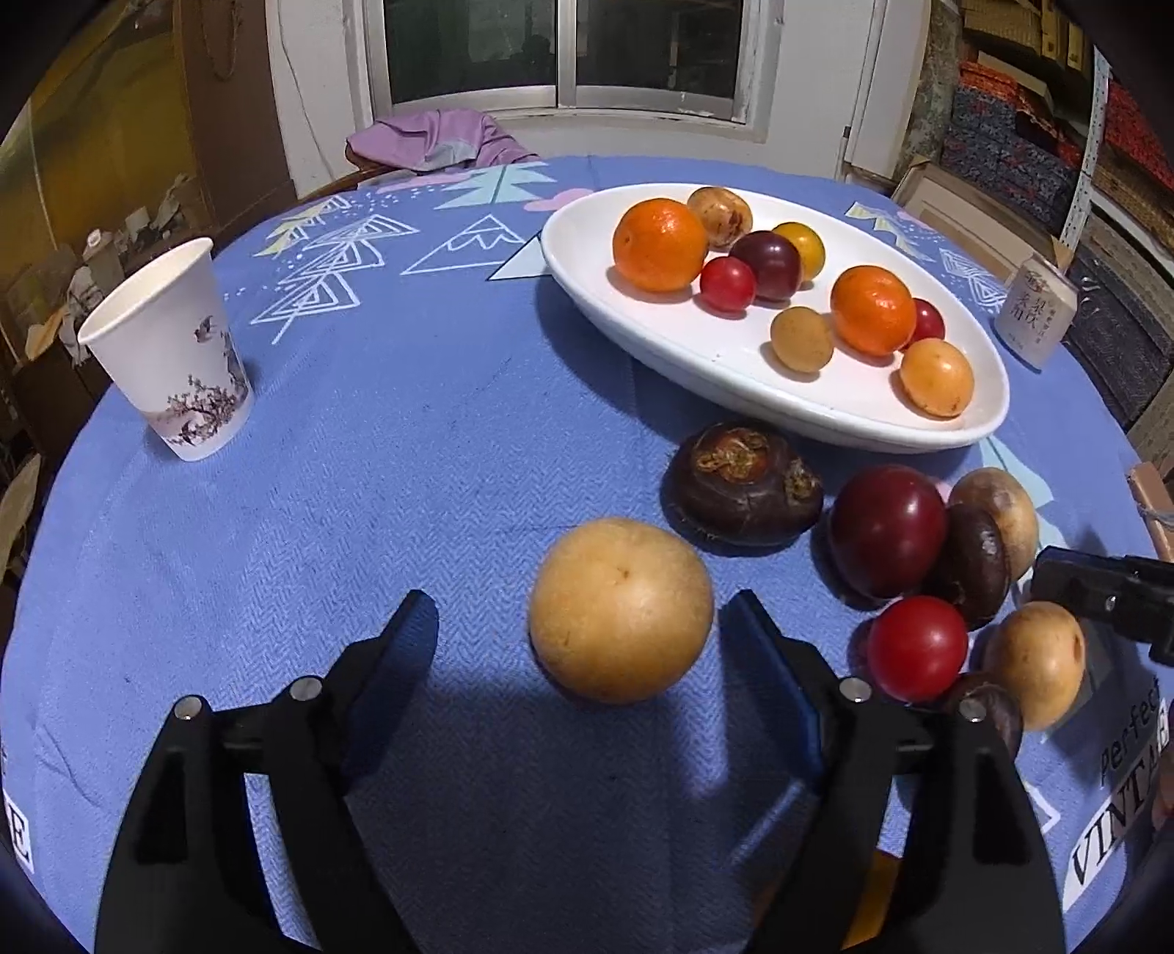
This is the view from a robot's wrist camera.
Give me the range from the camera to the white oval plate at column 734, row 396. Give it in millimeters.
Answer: It's roughly 131 mm from the lens.
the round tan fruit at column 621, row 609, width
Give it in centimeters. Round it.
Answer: Maybe 4 cm.
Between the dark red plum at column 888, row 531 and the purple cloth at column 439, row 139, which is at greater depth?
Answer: the purple cloth
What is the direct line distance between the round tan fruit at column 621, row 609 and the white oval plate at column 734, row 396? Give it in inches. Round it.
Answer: Roughly 3 in in a straight line.
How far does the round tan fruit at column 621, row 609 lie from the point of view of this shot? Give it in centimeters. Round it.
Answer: The camera is 9 cm from the round tan fruit at column 621, row 609.
